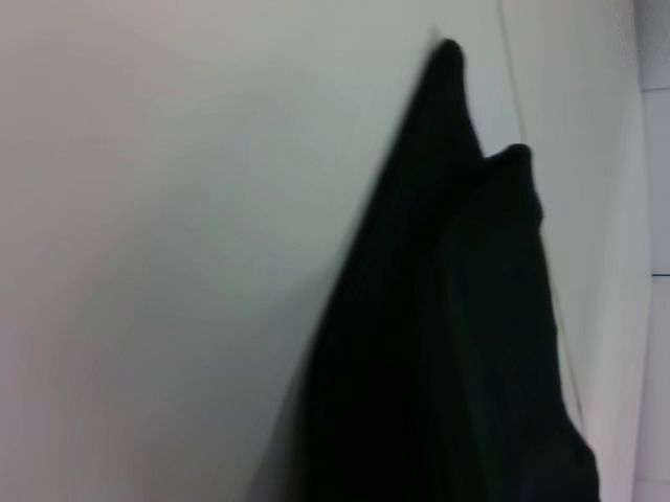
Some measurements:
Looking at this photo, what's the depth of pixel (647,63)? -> 33.7 inches
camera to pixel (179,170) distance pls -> 5.1 inches
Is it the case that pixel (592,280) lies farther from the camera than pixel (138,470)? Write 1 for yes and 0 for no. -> 1
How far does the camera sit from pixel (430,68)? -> 9.6 inches
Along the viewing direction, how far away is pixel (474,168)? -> 10.4 inches
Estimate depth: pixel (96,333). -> 4.4 inches
